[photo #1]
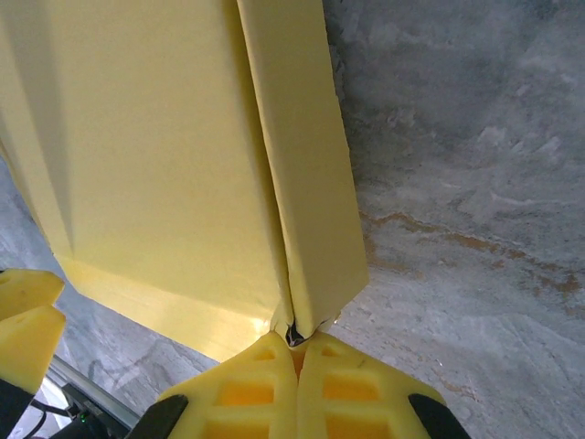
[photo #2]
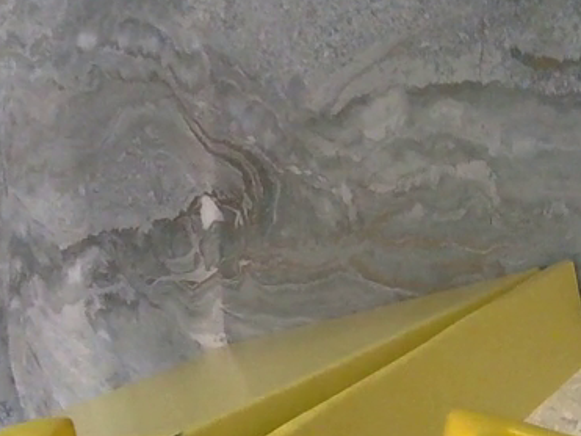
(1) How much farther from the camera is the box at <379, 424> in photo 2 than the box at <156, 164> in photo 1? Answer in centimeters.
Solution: 2.6 centimetres.
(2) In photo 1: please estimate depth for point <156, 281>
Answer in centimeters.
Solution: 13.6 centimetres.
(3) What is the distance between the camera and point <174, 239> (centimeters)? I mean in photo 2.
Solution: 36.7 centimetres.
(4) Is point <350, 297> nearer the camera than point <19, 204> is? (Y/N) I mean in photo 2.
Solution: Y.
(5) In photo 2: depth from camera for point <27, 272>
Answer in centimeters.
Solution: 61.5 centimetres.
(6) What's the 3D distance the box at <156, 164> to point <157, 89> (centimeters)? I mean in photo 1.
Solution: 2.3 centimetres.
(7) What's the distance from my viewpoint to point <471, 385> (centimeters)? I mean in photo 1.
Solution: 10.9 centimetres.
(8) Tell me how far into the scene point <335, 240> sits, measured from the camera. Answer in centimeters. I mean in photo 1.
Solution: 9.3 centimetres.
